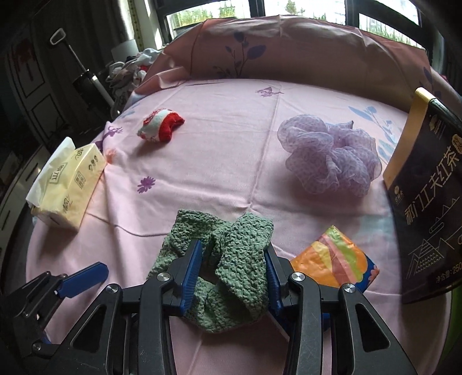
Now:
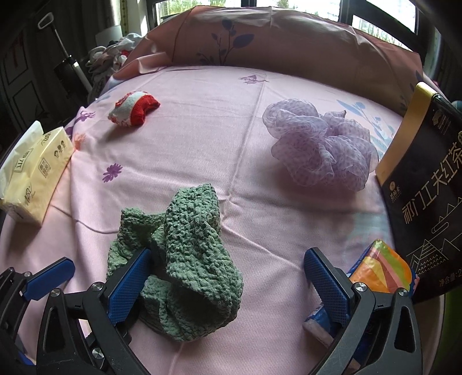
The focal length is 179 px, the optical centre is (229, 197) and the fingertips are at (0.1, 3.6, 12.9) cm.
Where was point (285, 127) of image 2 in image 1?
[296, 143]
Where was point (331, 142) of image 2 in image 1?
[338, 154]
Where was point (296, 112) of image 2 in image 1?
[306, 128]
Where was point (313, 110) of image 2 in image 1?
[321, 124]
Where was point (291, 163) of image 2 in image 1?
[301, 174]
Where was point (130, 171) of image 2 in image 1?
[163, 183]
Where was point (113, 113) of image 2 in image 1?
[142, 130]
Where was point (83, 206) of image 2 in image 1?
[120, 213]
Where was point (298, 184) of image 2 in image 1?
[309, 192]
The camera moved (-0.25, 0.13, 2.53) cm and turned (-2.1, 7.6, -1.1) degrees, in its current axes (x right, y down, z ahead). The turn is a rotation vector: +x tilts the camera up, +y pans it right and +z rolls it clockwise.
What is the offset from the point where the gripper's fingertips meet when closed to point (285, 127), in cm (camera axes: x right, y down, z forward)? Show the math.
In image 1: (296, 143)
Lens distortion: too large to triangulate
Depth ≈ 12.9 cm
Right of the camera ≈ 4.4 cm
Down from the camera ≈ -5.6 cm
Offset = (right, down, depth) − fingertips = (4.4, -5.6, 12.9) − (0.1, 3.6, 12.9) = (4.3, -9.2, 0.0) cm
Between the fingers? no
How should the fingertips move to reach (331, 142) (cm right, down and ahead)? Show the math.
In image 1: (338, 154)
Lens distortion: too large to triangulate
Depth ≈ 12.0 cm
Right of the camera ≈ 8.1 cm
Down from the camera ≈ -4.4 cm
Offset = (right, down, depth) − fingertips = (8.1, -4.4, 12.0) − (0.1, 3.6, 12.9) = (8.0, -8.0, -0.9) cm
Between the fingers? no
